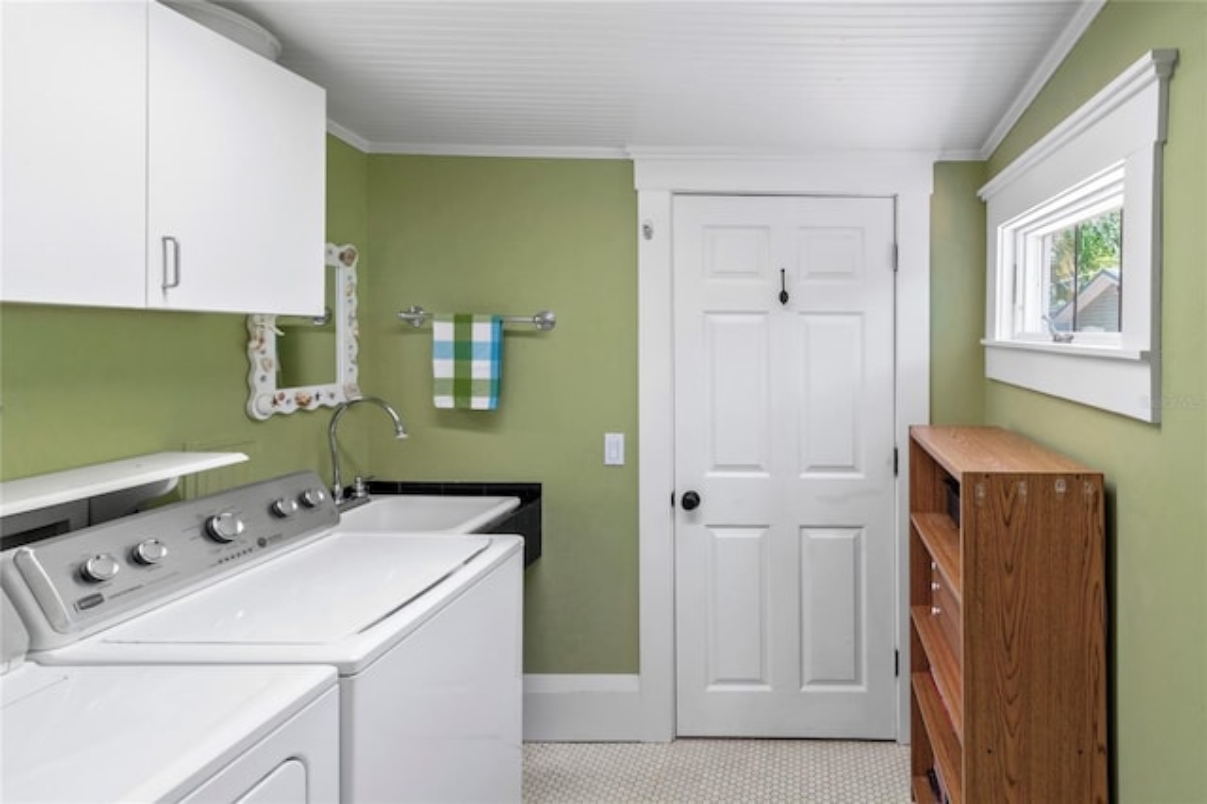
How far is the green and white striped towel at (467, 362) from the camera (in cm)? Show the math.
Edge pixels: (466, 314), (466, 410)
Actual size ≈ 33.5 cm
Apparent size = 410 - 314 = 96 px
Focal length ≈ 890 px
Depth = focal length · actual size / apparent size = 890 · 33.5 / 96 = 310.6 cm
